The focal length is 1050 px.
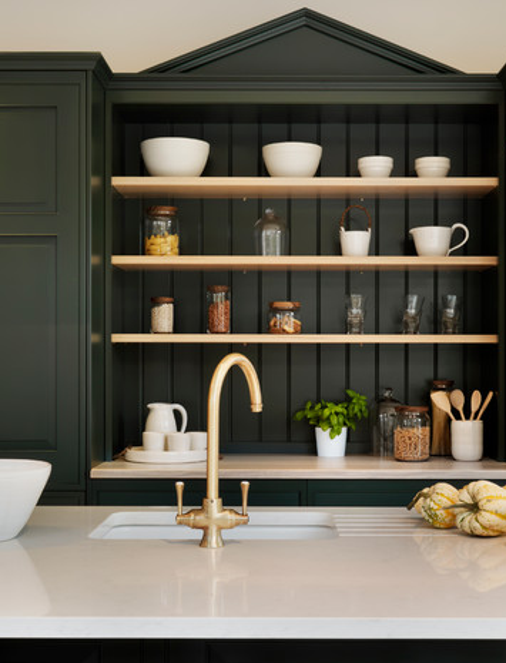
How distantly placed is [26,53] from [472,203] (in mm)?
1736

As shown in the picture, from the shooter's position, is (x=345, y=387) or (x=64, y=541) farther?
(x=345, y=387)

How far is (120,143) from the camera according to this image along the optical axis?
4.17 meters

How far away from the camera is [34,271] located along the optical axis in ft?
12.0

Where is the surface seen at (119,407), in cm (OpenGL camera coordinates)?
(-52, -30, -413)

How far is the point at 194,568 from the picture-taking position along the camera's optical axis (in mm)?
1825

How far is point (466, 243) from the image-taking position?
13.5 feet

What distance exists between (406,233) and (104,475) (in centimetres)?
154

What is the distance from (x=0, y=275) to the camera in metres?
3.67

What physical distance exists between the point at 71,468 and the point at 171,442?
0.39 meters

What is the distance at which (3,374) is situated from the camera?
364 centimetres

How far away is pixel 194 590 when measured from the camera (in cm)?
162

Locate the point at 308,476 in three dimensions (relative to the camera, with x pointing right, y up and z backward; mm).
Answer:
(189, -494, -3519)

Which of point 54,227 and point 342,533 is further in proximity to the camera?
point 54,227

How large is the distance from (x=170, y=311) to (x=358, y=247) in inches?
29.4

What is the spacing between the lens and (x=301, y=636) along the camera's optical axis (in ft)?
4.64

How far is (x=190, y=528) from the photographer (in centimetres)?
225

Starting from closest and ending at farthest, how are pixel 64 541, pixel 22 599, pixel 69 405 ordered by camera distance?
pixel 22 599 → pixel 64 541 → pixel 69 405

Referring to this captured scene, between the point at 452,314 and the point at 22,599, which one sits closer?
the point at 22,599

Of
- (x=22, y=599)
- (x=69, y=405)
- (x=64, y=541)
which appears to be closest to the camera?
(x=22, y=599)

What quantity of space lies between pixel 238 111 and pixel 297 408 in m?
1.15

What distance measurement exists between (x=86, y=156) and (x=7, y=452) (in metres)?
1.04

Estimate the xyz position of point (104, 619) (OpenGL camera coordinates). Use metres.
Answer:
(-0.21, -0.40, -1.44)
